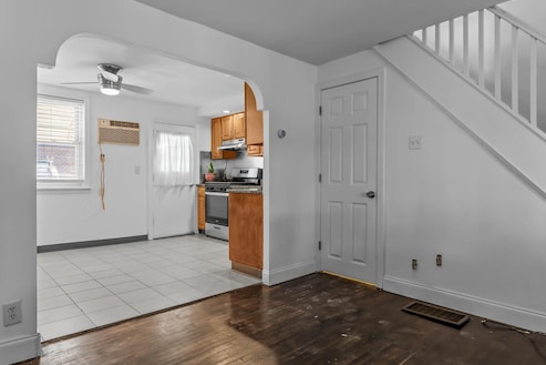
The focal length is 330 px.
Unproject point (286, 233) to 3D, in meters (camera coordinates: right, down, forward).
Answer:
(0.16, 0.58, 3.70)

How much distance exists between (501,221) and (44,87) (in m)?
6.07

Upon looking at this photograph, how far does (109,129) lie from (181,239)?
2.29 metres

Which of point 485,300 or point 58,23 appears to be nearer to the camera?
point 58,23

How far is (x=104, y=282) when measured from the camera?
3.65m

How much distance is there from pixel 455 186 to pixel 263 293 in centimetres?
206

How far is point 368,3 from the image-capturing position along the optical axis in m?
2.55

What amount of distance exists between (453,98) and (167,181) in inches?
199

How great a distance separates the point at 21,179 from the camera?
2.11 metres

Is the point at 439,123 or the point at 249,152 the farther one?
the point at 249,152

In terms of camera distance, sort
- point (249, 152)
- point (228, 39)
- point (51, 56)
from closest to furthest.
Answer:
point (51, 56)
point (228, 39)
point (249, 152)

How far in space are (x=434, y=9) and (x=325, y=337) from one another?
268 cm

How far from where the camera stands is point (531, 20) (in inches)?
115

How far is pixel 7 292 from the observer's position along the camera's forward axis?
2.05 m

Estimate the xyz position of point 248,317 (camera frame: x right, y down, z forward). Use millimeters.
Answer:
(-197, 1115, 2704)

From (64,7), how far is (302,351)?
2779 mm

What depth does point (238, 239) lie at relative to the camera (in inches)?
159

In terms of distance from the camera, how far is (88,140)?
5.42m

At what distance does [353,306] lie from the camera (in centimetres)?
291

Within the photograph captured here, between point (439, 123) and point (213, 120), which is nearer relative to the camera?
point (439, 123)

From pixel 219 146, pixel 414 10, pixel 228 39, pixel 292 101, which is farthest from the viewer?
pixel 219 146

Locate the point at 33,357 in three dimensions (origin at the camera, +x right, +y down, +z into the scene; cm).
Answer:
(-151, 111, 211)

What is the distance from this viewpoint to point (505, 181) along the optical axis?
8.40ft
